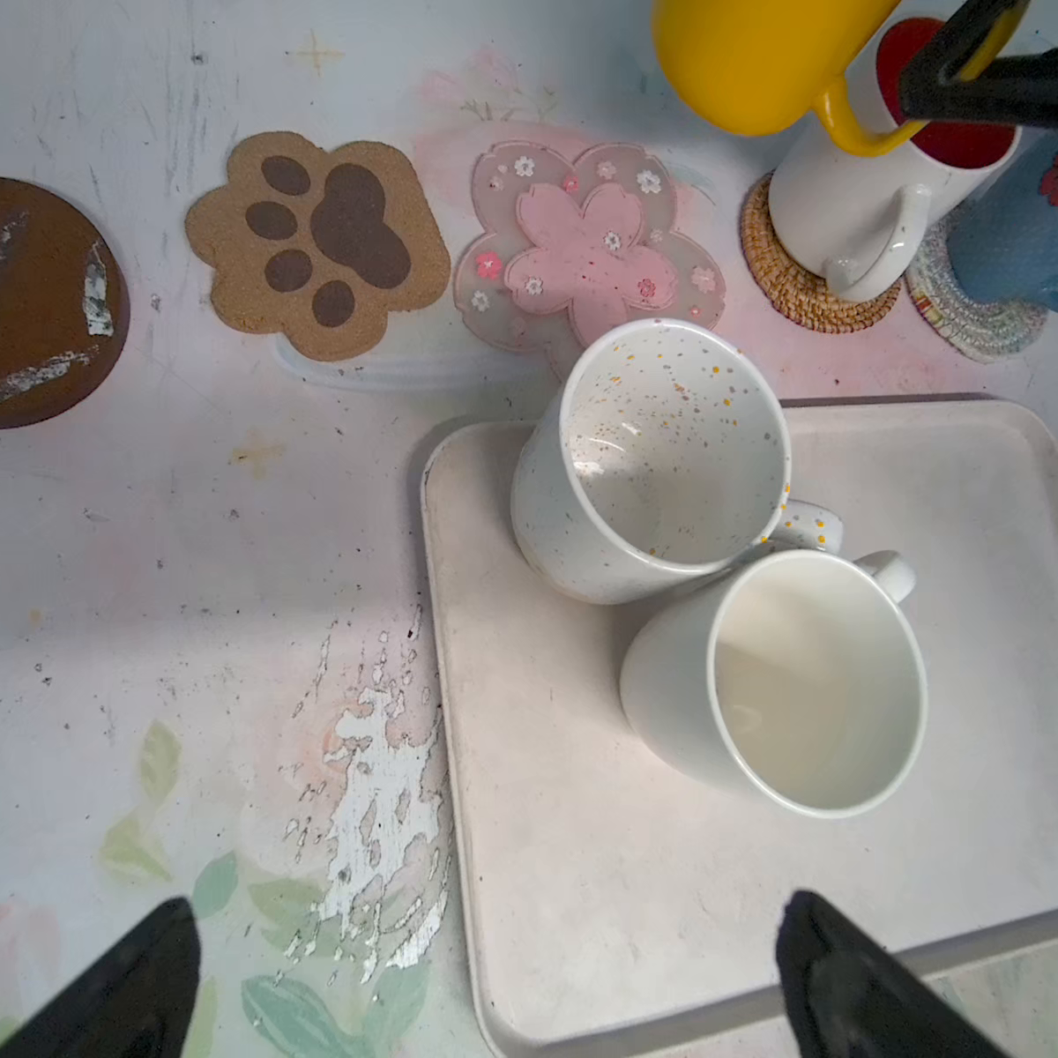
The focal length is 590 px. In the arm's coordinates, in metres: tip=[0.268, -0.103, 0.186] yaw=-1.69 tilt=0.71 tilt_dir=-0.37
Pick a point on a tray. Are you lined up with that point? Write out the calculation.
Tray: pixel (628, 875)
Spot straight below the gripper: (409, 771)
Offset right in the image ≈ 0.100 m
Offset up in the image ≈ -0.044 m
Image right, in the arm's axes = (cos(yaw), sin(yaw)) = (cos(-1.69), sin(-1.69)) = (-0.119, -0.993)
Image up, in the arm's axes = (-sin(yaw), cos(yaw)) = (0.993, -0.119)
Move = offset right × image right + offset up × image up = 0.100 × (-0.119, -0.993) + (-0.044) × (0.993, -0.119) = (-0.056, -0.094) m
New position = tip + move = (0.268, -0.103) + (-0.056, -0.094) = (0.212, -0.197) m
Length of the move = √((-0.056)² + (-0.094)²) = 0.109 m
Lined up (within 0.02 m)? 0.109 ≥ 0.02, so no
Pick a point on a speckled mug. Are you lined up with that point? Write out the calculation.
Speckled mug: pixel (651, 475)
Spot straight below the gripper: (409, 771)
Offset right in the image ≈ 0.116 m
Offset up in the image ≈ 0.131 m
Image right, in the arm's axes = (cos(yaw), sin(yaw)) = (cos(-1.69), sin(-1.69)) = (-0.119, -0.993)
Image up, in the arm's axes = (-sin(yaw), cos(yaw)) = (0.993, -0.119)
Move = offset right × image right + offset up × image up = 0.116 × (-0.119, -0.993) + 0.131 × (0.993, -0.119) = (0.116, -0.131) m
New position = tip + move = (0.268, -0.103) + (0.116, -0.131) = (0.384, -0.234) m
Length of the move = √(0.116² + (-0.131)²) = 0.175 m
Lined up (within 0.02 m)? 0.175 ≥ 0.02, so no
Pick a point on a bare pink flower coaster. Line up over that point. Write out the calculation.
Bare pink flower coaster: pixel (581, 258)
Spot straight below the gripper: (409, 771)
Offset right in the image ≈ 0.088 m
Offset up in the image ≈ 0.251 m
Image right, in the arm's axes = (cos(yaw), sin(yaw)) = (cos(-1.69), sin(-1.69)) = (-0.119, -0.993)
Image up, in the arm's axes = (-sin(yaw), cos(yaw)) = (0.993, -0.119)
Move = offset right × image right + offset up × image up = 0.088 × (-0.119, -0.993) + 0.251 × (0.993, -0.119) = (0.239, -0.117) m
New position = tip + move = (0.268, -0.103) + (0.239, -0.117) = (0.507, -0.220) m
Length of the move = √(0.239² + (-0.117)²) = 0.266 m
Lined up before the move (within 0.02 m)? 0.266 ≥ 0.02, so no
